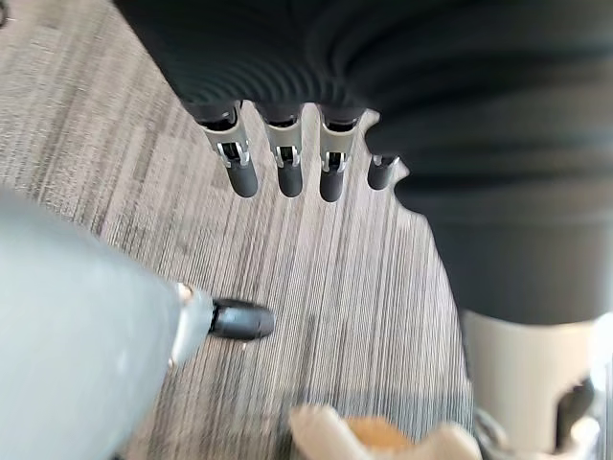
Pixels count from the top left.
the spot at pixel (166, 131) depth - 513 mm.
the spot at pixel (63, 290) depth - 93 mm.
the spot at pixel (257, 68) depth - 73 mm.
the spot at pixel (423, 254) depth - 634 mm.
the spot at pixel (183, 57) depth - 72 mm.
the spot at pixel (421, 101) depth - 55 mm.
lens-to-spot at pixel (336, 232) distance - 581 mm.
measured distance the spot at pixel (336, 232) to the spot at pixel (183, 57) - 516 mm.
